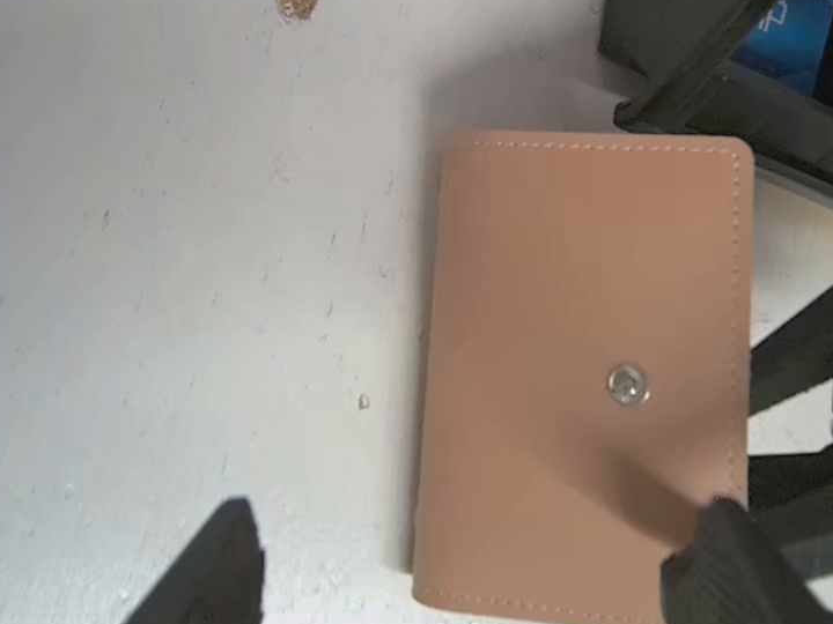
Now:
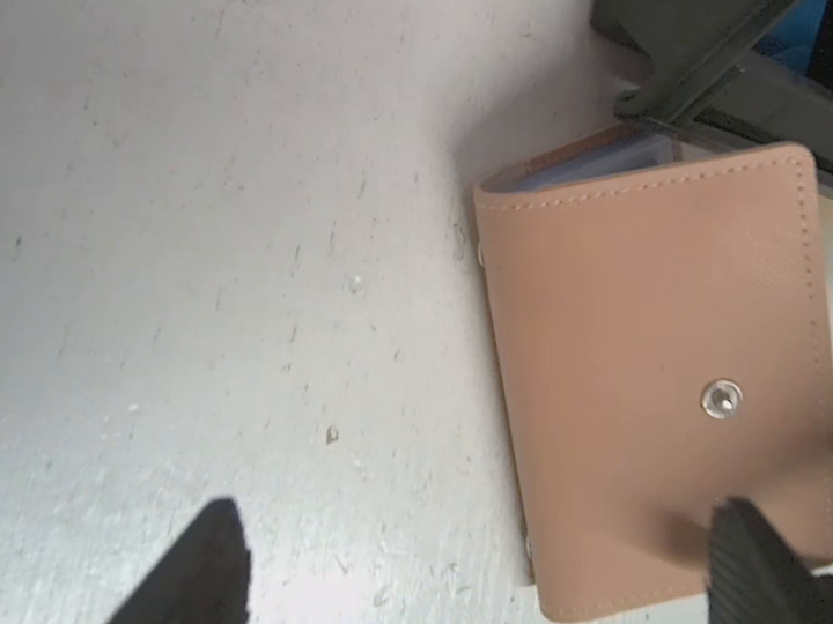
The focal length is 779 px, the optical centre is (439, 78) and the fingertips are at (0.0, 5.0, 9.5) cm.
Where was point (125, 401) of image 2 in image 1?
[188, 356]
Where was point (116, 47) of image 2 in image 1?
[184, 61]
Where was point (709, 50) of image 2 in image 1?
[691, 60]
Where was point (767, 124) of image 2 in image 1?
[758, 134]
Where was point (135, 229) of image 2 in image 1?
[198, 210]
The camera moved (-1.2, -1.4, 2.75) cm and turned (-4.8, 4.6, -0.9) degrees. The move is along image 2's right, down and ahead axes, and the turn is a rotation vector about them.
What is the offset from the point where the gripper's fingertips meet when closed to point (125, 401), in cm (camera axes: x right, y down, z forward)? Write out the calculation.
Match in image 1: (188, 356)
Lens distortion: small
Without the rotation = (188, 356) rotated by (4.8, -4.6, 0.9) degrees = (121, 287)
Disparity in y = 287 - 401 = -114 px
Pixels from centre = 287 - 78 = 209 px
Depth = (focal length × move down - pixels from centre × move ahead) / disparity = (779 × (-1.4) - 209 × 2.75) / (-114) = (-1090.6 - 574.75) / (-114) = -1665.35 / (-114) = 14.6 cm
Right of the camera ≈ -6.0 cm
Down from the camera ≈ 5.7 cm
Offset = (right, down, depth) - fingertips = (-6.0, 5.7, 14.6) - (0.0, 5.0, 9.5) = (-6.0, 0.7, 5.1) cm
Between the fingers? no
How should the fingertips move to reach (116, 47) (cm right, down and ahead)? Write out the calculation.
Match in image 1: (184, 61)
Lens distortion: small
Without the rotation = (184, 61) rotated by (4.8, -4.6, 0.9) degrees = (112, -11)
Disparity in y = -11 - 47 = -58 px
Pixels from centre = -11 - 78 = -89 px
Depth = (focal length × move down - pixels from centre × move ahead) / disparity = (779 × (-1.4) - (-89) × 2.75) / (-58) = (-1090.6 - (-244.75)) / (-58) = -845.85 / (-58) = 14.6 cm
Right of the camera = (x - centre x) × depth / focal length = (116 - 439) × 14.6 / 779 = -6.1 cm
Down from the camera = (y - centre y) × depth / focal length = (47 - 78) × 14.6 / 779 = -0.6 cm
Offset = (right, down, depth) - fingertips = (-6.1, -0.6, 14.6) - (0.0, 5.0, 9.5) = (-6.1, -5.6, 5.1) cm
Between the fingers? no
